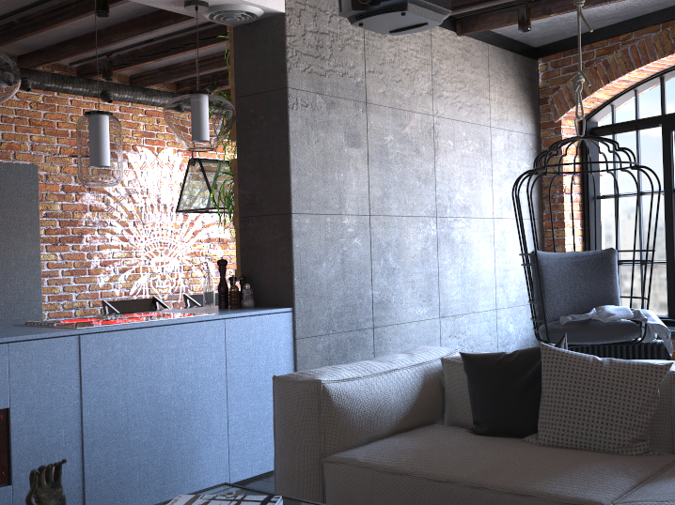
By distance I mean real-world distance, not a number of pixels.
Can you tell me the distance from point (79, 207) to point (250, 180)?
2801mm

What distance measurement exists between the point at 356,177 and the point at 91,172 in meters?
1.67

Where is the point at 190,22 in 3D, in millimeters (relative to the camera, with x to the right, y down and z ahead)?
(-1004, -1570, 5716)

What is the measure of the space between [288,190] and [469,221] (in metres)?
1.82

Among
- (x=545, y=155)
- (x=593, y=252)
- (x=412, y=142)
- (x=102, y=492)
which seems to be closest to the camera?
(x=102, y=492)

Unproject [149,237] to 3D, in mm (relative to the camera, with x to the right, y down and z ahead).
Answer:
(-1667, -129, 7427)

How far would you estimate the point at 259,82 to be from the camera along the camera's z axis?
15.0 feet

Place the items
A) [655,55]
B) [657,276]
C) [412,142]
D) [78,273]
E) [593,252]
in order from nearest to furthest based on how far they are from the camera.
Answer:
[593,252] → [412,142] → [655,55] → [78,273] → [657,276]

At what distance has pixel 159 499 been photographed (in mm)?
3752

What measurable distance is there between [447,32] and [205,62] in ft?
6.76

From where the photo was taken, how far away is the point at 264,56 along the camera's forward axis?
454 cm

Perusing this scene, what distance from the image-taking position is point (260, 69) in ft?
15.0

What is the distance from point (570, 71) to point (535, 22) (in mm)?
664

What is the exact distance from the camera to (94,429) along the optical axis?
138 inches

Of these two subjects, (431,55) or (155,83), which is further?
(155,83)

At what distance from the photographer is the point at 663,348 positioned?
5469 millimetres

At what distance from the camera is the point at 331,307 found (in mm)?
4666

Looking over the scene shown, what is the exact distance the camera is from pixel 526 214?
6478 mm

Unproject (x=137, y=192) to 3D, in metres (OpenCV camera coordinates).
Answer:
(-1.75, -0.52, 7.35)

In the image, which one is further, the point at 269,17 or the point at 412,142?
the point at 412,142

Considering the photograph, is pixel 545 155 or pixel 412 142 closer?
pixel 545 155

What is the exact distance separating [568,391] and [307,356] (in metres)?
1.81

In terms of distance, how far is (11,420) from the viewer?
10.6ft
